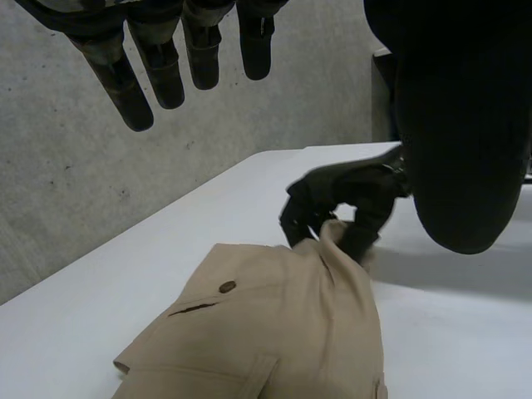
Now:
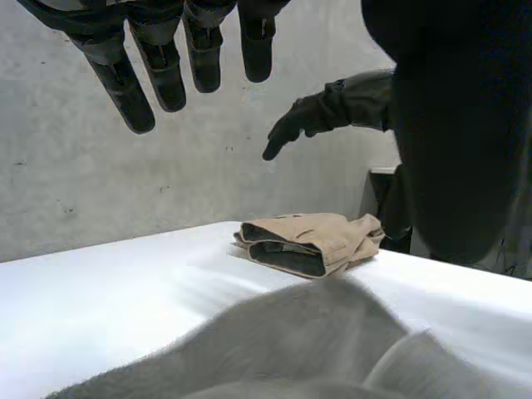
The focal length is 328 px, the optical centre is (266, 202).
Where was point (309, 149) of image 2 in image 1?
[307, 55]
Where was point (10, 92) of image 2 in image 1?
[32, 107]
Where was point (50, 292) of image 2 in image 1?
[146, 263]
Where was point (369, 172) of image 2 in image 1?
[373, 56]
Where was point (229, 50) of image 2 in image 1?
out of view
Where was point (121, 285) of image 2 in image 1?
[198, 242]
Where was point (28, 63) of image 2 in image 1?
[33, 72]
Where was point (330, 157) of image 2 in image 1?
[330, 56]
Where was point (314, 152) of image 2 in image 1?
[314, 57]
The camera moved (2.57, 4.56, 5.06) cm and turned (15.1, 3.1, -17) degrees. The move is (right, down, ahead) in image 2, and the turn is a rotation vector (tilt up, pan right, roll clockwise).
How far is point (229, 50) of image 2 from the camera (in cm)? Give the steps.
In image 1: out of view, so can't triangulate
Depth ~ 87.7 cm
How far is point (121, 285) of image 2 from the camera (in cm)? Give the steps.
In image 1: (198, 242)
Lens distortion: small
Without the rotation = (198, 242) rotated by (-15.1, -3.1, 17) degrees = (152, 308)
Disparity in x = 152 - 121 = 31 px
Pixels from centre = 152 - 266 = -114 px
Depth = (focal length * move right - pixels from centre * move ahead) / disparity = (328 * 2.57 - (-114) * 5.06) / 31 = (842.96 - (-576.84)) / 31 = 1419.8 / 31 = 45.8 cm
